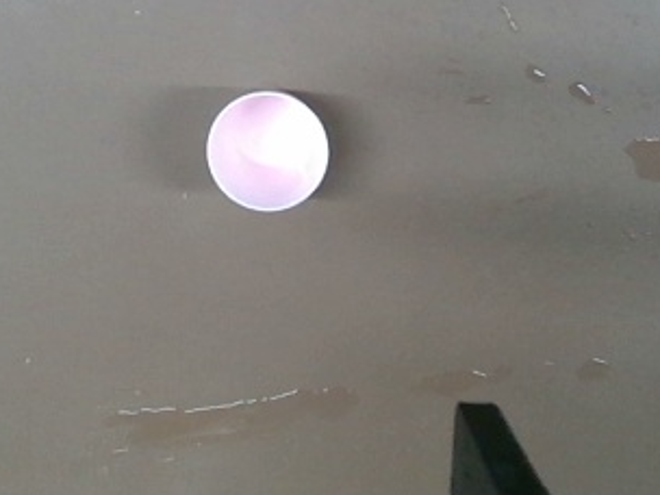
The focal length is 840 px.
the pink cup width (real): 9 cm
